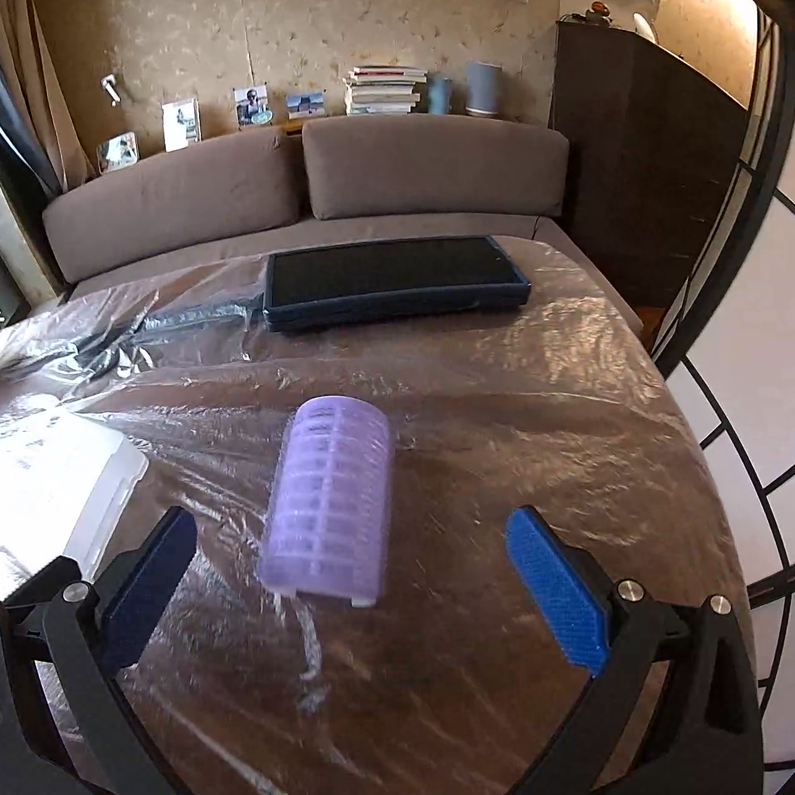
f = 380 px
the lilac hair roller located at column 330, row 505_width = 3.9 centimetres
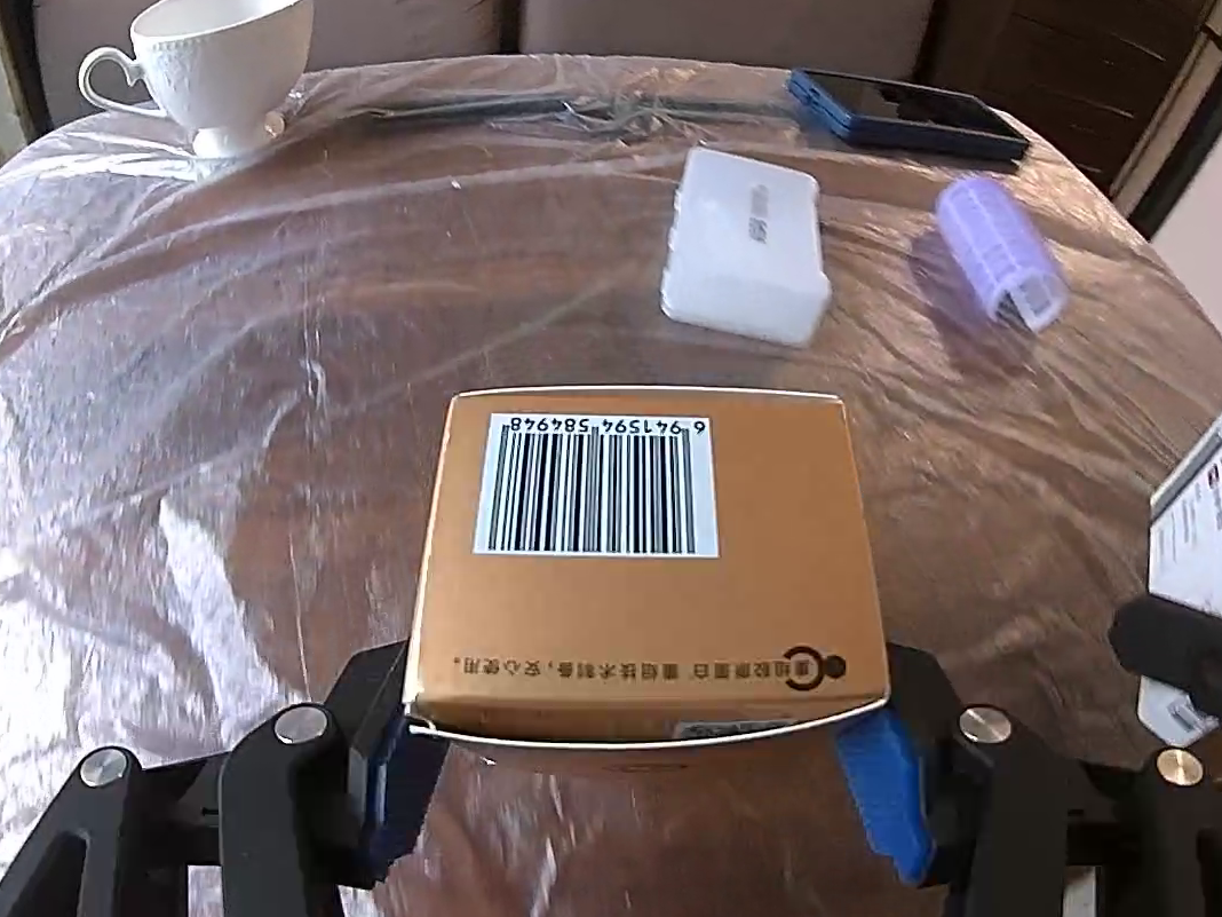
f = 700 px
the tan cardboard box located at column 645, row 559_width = 5.2 centimetres
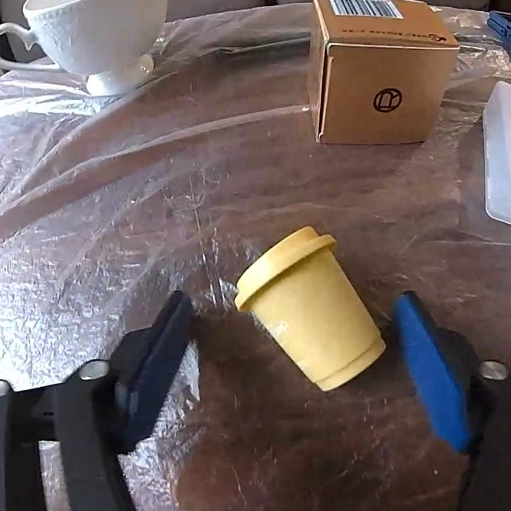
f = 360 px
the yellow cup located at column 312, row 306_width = 2.8 centimetres
